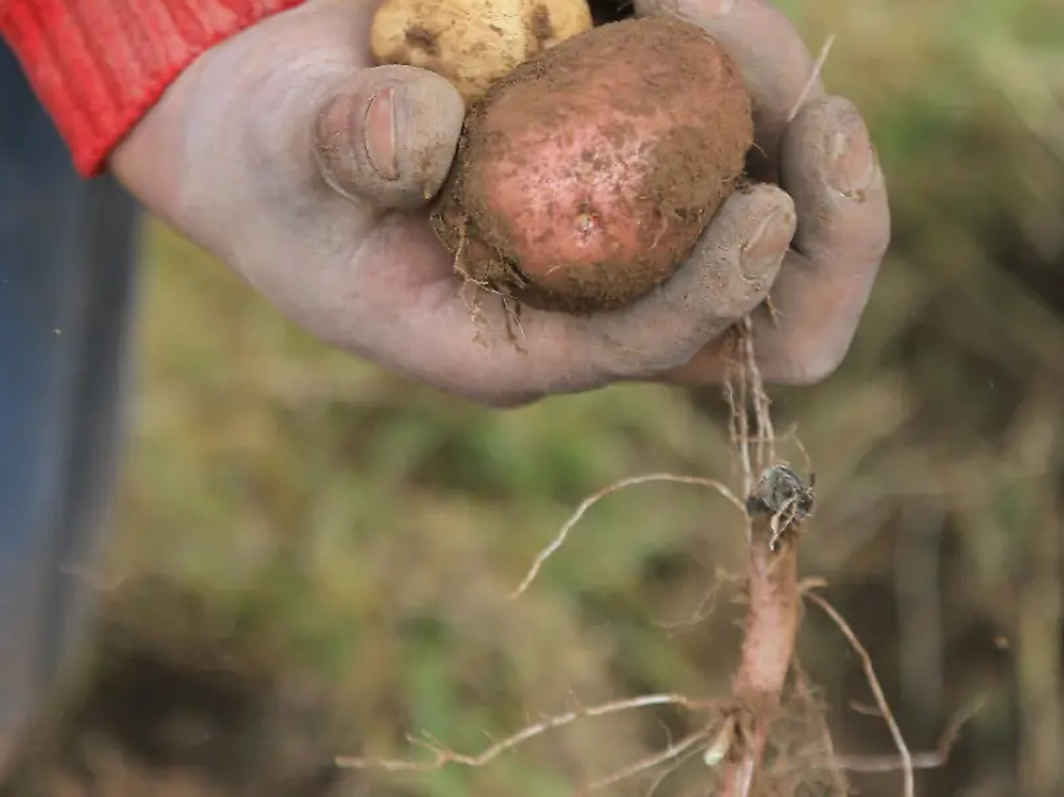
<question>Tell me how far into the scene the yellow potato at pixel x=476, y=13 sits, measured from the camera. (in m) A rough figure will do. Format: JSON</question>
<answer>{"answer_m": 0.37}</answer>
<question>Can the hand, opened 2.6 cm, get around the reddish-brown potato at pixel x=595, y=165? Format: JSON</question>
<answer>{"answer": false}</answer>
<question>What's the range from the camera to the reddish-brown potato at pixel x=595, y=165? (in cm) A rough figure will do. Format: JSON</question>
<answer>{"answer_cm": 35}</answer>
